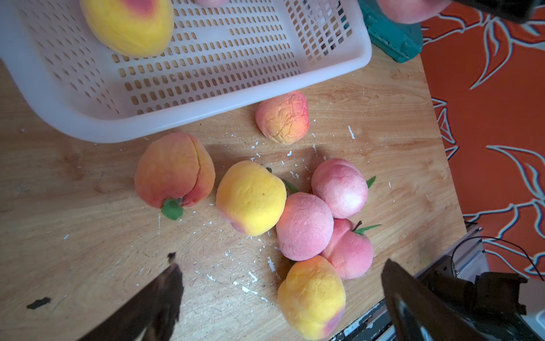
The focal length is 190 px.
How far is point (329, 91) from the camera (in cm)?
37.0
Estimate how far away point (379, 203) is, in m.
0.385
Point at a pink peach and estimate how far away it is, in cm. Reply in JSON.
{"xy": [305, 223], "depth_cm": 21.5}
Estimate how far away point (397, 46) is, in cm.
45.7
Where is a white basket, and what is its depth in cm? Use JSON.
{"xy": [247, 51], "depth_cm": 29.2}
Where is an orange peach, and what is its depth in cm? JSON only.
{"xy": [282, 121], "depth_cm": 23.8}
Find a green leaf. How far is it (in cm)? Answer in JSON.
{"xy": [173, 211], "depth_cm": 18.7}
